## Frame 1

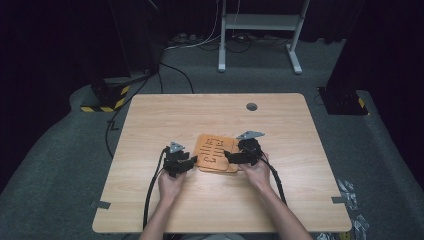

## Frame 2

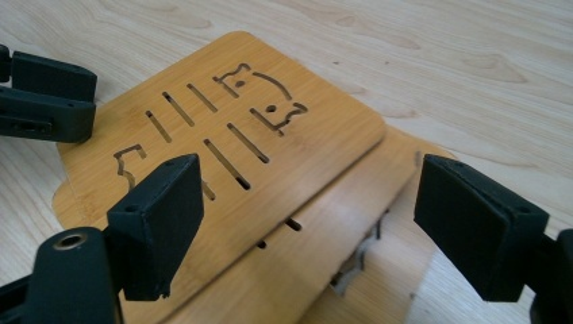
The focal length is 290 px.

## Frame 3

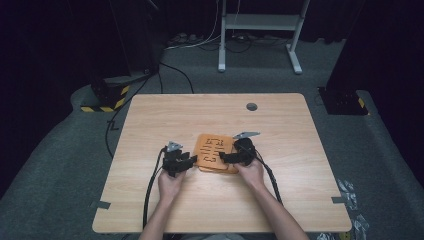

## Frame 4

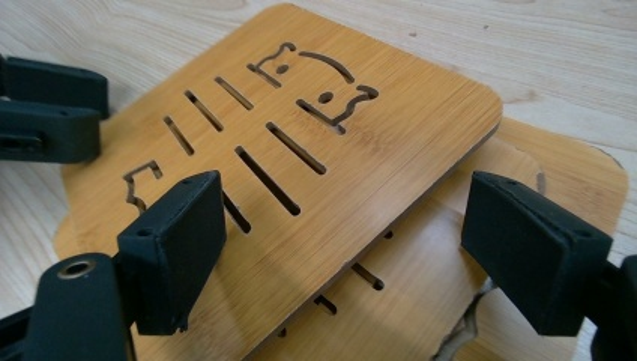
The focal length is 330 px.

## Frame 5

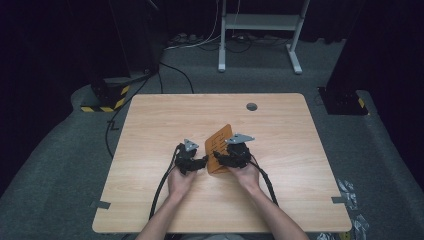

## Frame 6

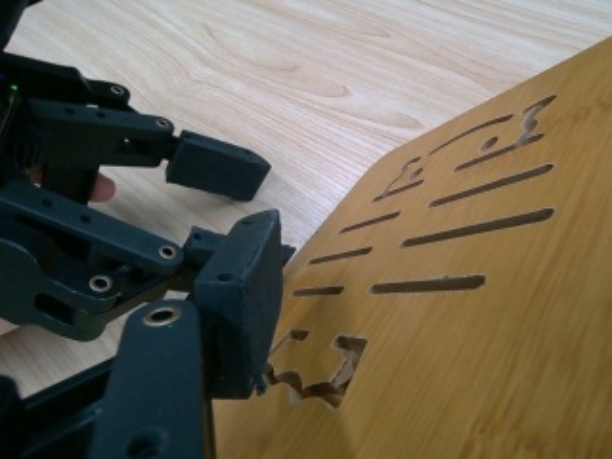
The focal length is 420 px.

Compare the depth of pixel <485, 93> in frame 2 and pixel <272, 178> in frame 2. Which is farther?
Of pixel <485, 93> in frame 2 and pixel <272, 178> in frame 2, the one with the larger depth is pixel <485, 93> in frame 2.
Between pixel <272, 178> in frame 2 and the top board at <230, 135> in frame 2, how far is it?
The direct distance between the top board at <230, 135> in frame 2 and pixel <272, 178> in frame 2 works out to 36 millimeters.
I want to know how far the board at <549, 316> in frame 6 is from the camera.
The camera depth at the board at <549, 316> in frame 6 is 54 millimeters.
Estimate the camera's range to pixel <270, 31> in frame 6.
The z-distance from the camera to pixel <270, 31> in frame 6 is 291 millimeters.
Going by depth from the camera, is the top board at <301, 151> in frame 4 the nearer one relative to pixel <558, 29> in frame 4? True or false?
true
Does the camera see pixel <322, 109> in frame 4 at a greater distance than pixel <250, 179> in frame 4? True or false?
true
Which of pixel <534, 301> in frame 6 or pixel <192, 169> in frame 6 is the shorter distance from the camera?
Between pixel <534, 301> in frame 6 and pixel <192, 169> in frame 6, the one more in the foreground is pixel <534, 301> in frame 6.
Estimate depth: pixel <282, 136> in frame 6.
Pixel <282, 136> in frame 6 sits 225 millimeters from the camera.
